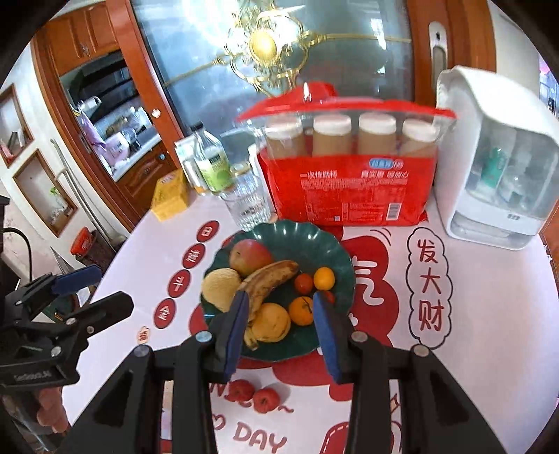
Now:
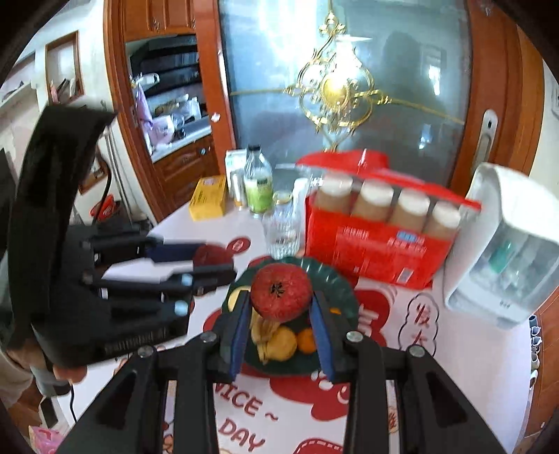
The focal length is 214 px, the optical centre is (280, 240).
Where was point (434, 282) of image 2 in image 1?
[428, 212]
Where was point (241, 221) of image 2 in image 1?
[206, 206]
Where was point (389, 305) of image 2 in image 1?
[385, 248]
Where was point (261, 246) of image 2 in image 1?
[230, 224]
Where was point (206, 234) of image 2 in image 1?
[174, 230]
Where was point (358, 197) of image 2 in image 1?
[313, 134]
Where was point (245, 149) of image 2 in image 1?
[192, 135]
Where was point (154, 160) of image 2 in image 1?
[116, 179]
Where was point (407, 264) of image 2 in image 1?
[392, 196]
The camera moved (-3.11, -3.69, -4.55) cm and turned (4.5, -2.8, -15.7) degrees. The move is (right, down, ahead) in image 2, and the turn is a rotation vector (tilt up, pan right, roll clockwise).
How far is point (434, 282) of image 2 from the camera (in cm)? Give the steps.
In image 1: (428, 212)
Lens distortion: too large to triangulate
Estimated depth ≈ 38.0 cm
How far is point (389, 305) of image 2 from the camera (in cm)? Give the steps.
In image 1: (385, 248)
Lens distortion: too large to triangulate
Estimated depth ≈ 36.3 cm
